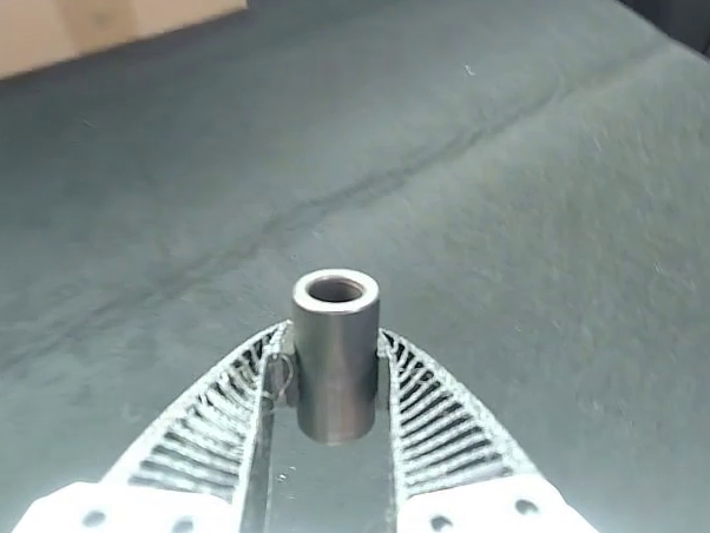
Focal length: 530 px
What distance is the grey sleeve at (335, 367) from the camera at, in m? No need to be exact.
0.12 m
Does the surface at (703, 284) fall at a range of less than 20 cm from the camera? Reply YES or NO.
NO
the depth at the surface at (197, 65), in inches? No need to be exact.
14 in
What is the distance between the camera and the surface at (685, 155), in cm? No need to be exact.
37 cm
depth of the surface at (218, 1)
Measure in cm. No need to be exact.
38 cm
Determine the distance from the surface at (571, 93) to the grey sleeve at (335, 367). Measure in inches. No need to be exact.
14 in
